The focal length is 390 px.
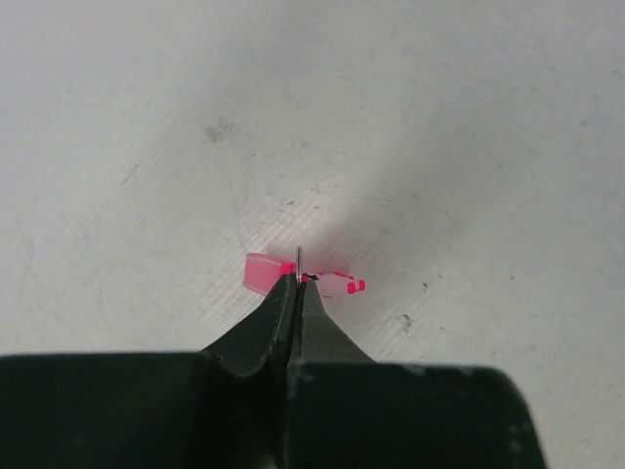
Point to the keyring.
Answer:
(298,258)

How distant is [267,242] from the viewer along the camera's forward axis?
24.6cm

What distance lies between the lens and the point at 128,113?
0.816ft

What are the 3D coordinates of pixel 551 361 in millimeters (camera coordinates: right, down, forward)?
(151, 81, 241)

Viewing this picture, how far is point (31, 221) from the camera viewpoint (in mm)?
251

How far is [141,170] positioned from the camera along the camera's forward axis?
0.249m

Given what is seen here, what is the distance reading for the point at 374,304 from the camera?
0.244 metres

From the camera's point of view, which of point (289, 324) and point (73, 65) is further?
point (73, 65)

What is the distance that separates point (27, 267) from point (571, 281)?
0.353 metres

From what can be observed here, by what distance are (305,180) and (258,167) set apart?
1.22 inches

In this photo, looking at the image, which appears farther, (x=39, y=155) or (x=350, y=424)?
(x=39, y=155)

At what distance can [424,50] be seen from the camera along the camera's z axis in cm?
24.2

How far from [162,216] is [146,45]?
111mm

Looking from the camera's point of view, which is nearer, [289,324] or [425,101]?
[289,324]

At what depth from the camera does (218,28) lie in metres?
0.246

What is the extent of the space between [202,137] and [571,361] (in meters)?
0.274

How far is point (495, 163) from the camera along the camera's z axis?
24.0 cm

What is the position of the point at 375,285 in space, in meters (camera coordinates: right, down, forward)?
(0.040, 0.032, 0.244)
